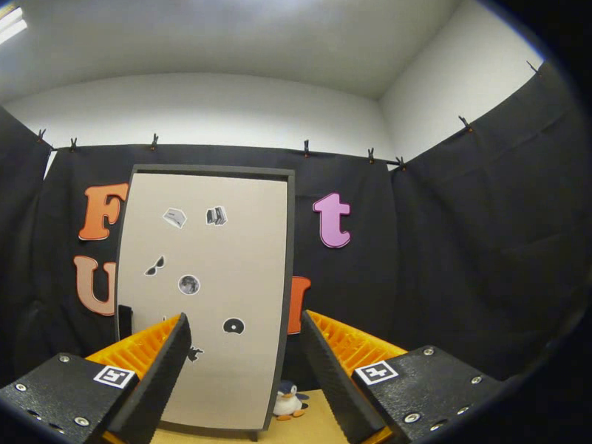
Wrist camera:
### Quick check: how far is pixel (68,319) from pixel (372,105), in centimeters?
Around 274 centimeters.

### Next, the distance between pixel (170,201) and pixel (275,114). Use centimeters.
Around 137 centimeters.

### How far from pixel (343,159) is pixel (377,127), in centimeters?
Around 92 centimeters.

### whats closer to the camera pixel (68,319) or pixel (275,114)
Pixel (68,319).

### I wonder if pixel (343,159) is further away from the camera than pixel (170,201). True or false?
True.

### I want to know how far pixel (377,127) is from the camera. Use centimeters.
Around 181 centimeters.

